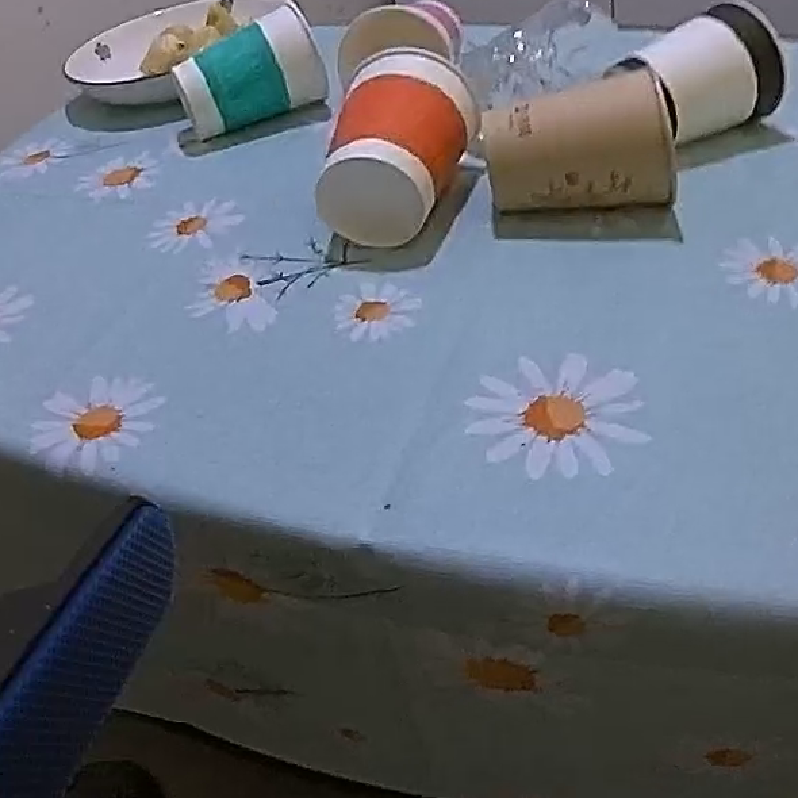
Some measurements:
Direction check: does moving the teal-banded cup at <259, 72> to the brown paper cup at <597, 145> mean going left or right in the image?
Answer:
Right.
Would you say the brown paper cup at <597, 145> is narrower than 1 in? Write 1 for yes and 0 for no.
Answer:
0
